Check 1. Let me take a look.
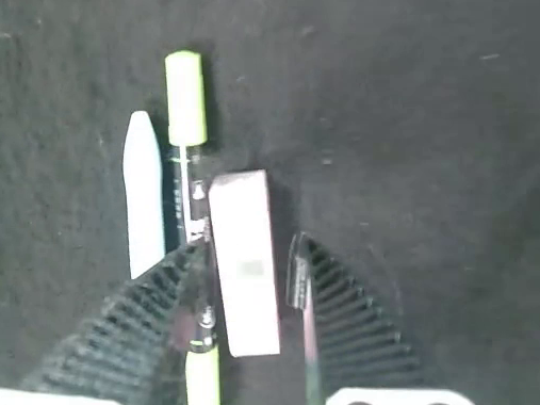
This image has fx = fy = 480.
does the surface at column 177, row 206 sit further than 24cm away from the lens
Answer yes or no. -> No
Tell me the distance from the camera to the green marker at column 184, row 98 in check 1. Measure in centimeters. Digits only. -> 14.2
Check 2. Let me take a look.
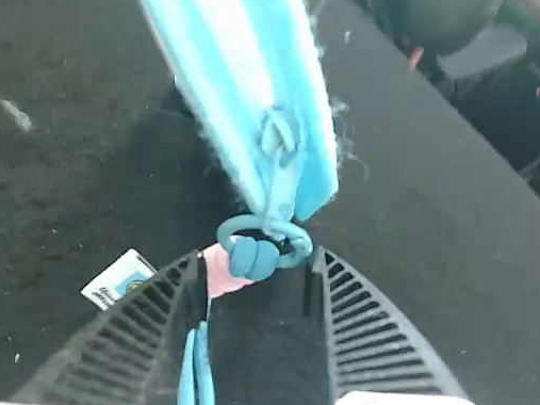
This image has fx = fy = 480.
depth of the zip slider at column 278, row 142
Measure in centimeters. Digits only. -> 12.3
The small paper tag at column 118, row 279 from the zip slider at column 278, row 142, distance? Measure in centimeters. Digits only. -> 13.9
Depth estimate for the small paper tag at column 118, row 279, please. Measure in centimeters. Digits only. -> 22.8
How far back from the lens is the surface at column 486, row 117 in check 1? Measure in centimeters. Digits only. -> 15.0
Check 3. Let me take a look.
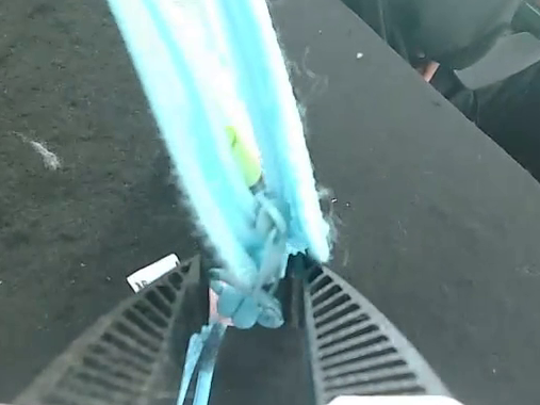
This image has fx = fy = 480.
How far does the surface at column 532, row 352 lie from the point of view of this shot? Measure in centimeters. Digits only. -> 30.0
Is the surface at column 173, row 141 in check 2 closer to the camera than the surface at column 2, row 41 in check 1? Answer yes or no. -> No
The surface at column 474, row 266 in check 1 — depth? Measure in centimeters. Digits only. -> 16.8
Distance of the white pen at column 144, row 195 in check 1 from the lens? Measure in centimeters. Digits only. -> 15.2
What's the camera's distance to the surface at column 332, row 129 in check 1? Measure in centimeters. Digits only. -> 15.2
